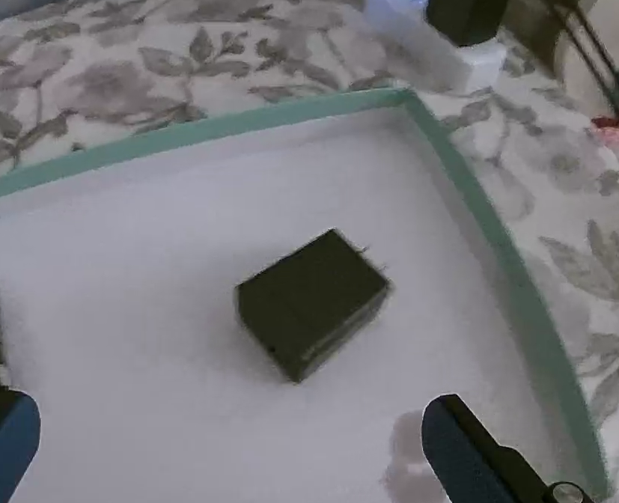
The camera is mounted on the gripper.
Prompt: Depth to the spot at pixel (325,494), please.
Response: about 6 inches

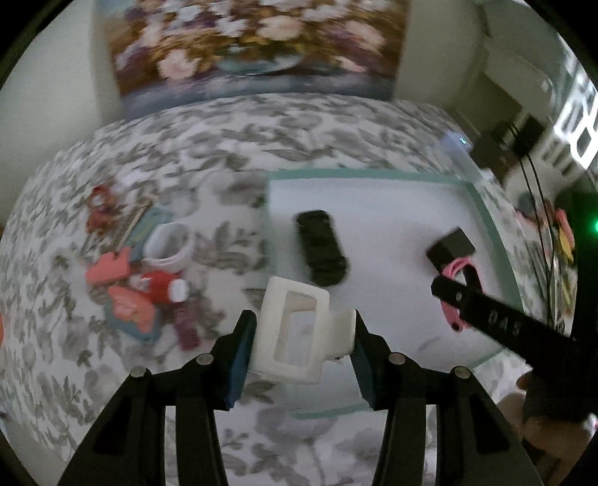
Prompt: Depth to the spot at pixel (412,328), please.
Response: about 8 inches

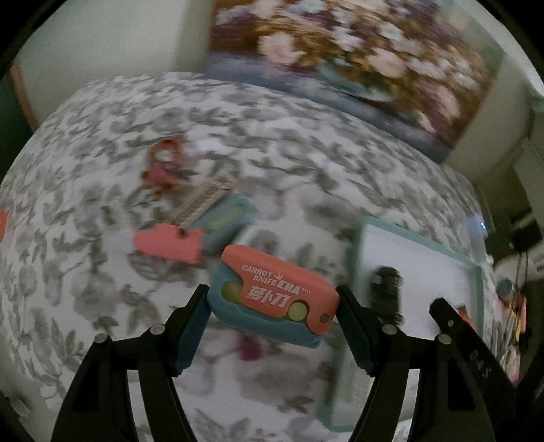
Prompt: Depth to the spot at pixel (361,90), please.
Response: about 12 inches

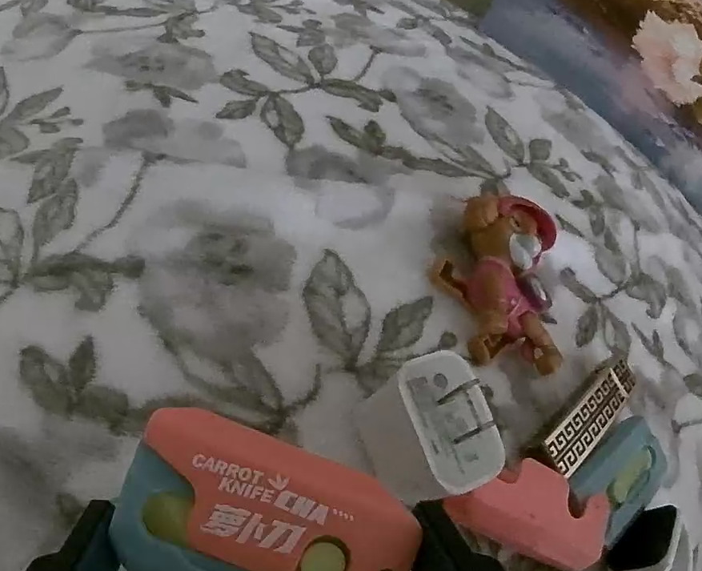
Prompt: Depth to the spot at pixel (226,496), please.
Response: about 4 inches

